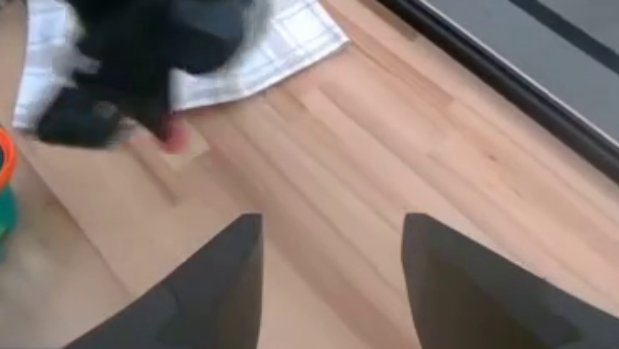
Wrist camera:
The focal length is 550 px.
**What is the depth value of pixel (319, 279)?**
461 millimetres.

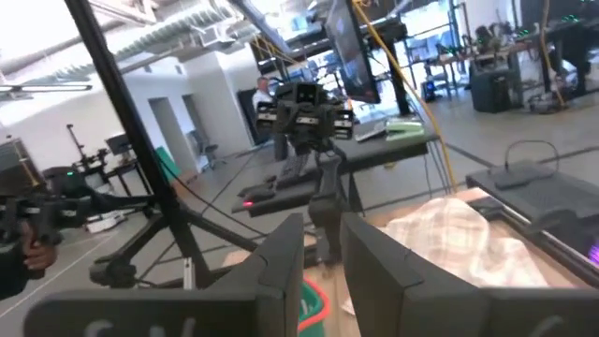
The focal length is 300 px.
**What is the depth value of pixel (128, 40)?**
4140 millimetres.

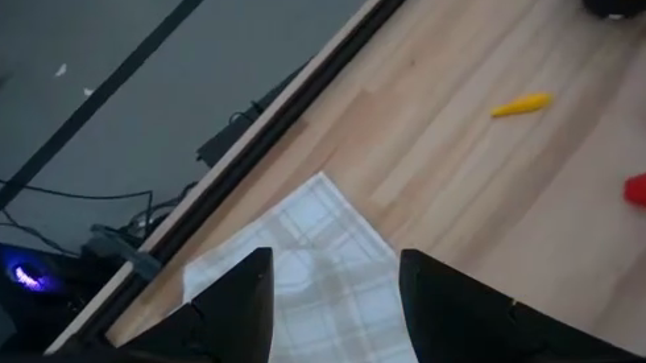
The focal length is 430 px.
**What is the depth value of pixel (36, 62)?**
1660 millimetres.

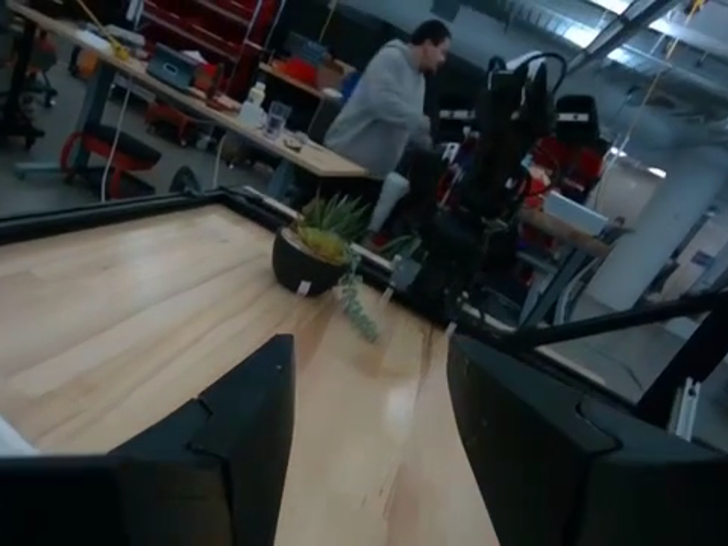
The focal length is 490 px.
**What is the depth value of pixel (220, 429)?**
63 millimetres.

